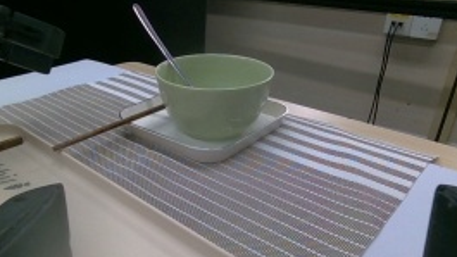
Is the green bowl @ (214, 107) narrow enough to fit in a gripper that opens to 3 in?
No.
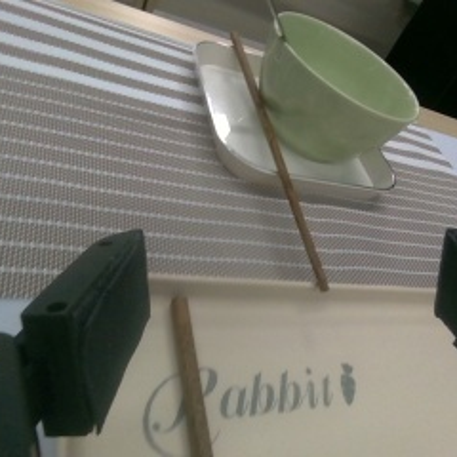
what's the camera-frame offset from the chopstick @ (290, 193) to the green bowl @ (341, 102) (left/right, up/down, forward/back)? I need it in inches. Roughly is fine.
right: 1, up: 2 and forward: 0
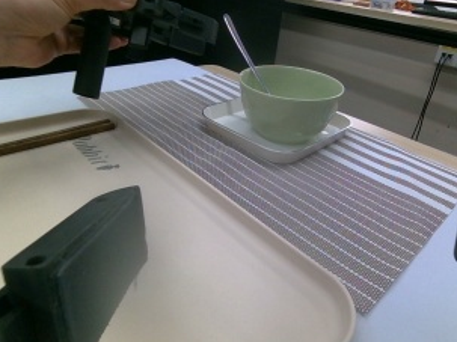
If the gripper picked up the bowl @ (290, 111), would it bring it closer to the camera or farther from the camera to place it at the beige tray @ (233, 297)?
closer
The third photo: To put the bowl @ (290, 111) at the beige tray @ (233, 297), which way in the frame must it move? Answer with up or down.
down
